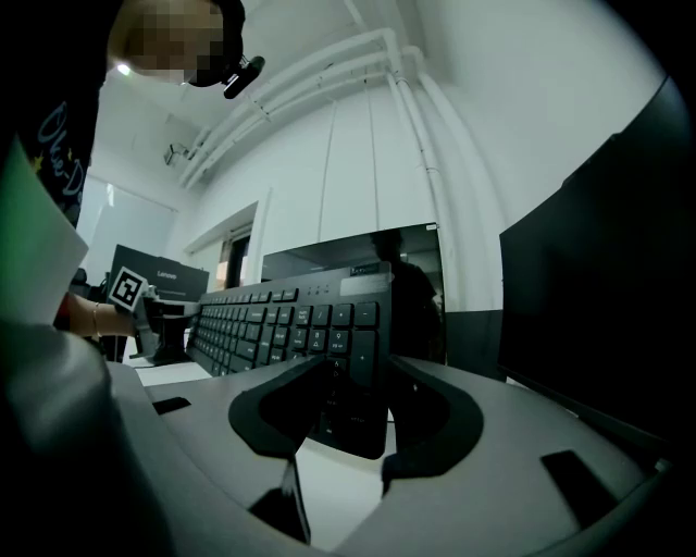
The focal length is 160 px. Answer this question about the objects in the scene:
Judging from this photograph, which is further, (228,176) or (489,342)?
(228,176)

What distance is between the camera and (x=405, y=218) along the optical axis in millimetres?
654

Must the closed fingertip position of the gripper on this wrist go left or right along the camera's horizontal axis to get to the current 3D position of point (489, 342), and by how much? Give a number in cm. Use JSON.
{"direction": "right", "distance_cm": 35.9}

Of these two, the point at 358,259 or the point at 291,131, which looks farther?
the point at 291,131

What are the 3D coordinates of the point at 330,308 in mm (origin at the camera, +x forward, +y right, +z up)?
(122, -19, -24)

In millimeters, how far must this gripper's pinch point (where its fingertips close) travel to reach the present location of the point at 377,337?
25

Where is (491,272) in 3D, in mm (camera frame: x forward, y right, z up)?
(436, 428, 14)

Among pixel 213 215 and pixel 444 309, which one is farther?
pixel 213 215

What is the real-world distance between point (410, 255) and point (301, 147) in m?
1.29

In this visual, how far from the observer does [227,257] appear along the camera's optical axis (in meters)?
1.47

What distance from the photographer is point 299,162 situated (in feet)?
3.30

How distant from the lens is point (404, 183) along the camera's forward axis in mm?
683

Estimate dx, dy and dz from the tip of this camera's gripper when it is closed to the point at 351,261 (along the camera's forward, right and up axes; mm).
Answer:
(323, -3, 93)

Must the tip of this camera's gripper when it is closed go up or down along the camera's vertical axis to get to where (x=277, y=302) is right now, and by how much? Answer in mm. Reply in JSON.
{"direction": "up", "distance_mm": 30}

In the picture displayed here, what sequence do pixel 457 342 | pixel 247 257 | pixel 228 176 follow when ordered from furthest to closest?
pixel 228 176, pixel 247 257, pixel 457 342

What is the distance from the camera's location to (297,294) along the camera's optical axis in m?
0.14

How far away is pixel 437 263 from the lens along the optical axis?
33.9 centimetres

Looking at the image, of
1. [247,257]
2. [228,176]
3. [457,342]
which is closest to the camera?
[457,342]

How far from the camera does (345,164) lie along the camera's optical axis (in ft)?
2.75

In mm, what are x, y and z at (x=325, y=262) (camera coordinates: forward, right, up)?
(465, -86, 41)

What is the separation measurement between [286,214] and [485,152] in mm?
1084

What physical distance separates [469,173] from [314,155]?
3.135ft

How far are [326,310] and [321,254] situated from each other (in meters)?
0.38

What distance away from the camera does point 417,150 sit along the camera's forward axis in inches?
22.59

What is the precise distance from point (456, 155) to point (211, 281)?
2366 mm

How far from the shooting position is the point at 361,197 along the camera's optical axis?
0.75m

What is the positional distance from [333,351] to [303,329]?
30 mm
